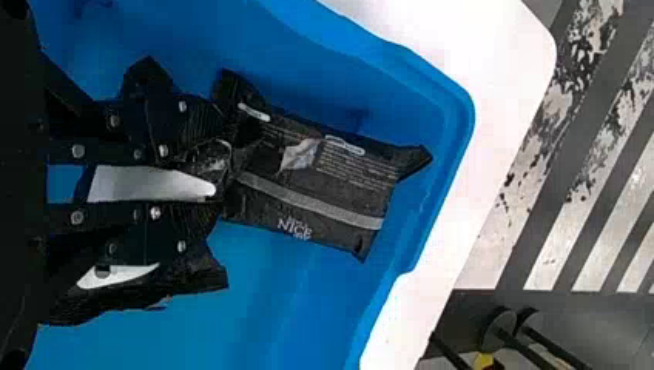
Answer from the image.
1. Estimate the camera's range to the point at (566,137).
The depth is 182 cm.
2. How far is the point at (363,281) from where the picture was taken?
The camera is 23 cm from the point at (363,281).
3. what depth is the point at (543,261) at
Close to 217 cm.
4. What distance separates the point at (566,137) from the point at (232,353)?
Just about 212 cm.
